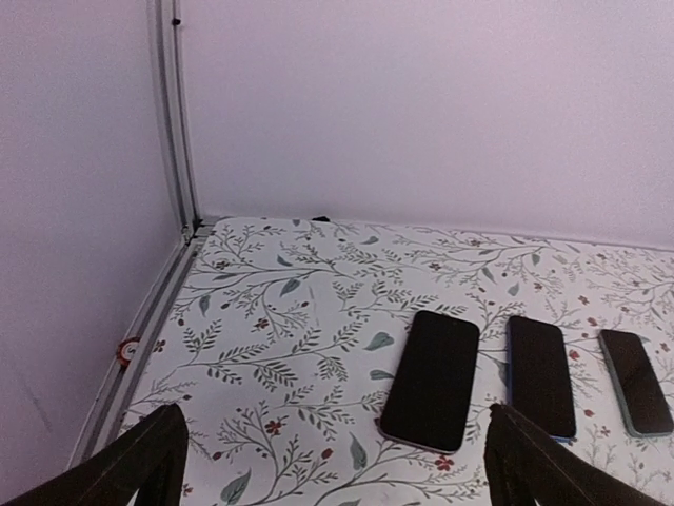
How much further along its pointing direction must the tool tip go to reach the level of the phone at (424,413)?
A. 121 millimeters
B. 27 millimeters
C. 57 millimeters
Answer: A
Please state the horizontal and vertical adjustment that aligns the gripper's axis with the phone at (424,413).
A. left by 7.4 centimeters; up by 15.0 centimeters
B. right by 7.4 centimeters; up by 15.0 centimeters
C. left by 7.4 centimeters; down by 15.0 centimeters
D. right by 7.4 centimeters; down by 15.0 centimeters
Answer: D
